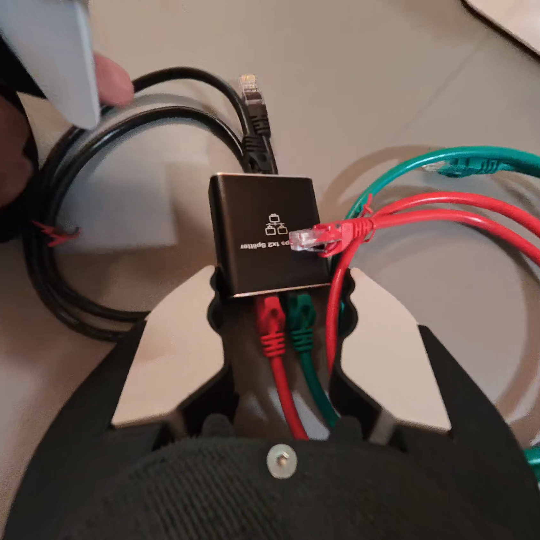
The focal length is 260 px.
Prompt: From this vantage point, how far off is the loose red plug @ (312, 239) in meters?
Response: 0.118

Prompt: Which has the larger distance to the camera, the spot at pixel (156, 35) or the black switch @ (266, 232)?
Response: spot at pixel (156, 35)

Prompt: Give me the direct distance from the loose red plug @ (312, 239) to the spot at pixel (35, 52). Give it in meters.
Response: 0.117

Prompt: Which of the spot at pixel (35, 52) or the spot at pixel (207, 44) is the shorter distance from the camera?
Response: spot at pixel (35, 52)

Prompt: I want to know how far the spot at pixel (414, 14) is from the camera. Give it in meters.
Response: 0.189

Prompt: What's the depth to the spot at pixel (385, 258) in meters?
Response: 0.147

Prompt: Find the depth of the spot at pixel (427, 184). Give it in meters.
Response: 0.157

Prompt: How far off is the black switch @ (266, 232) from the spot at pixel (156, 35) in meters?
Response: 0.177

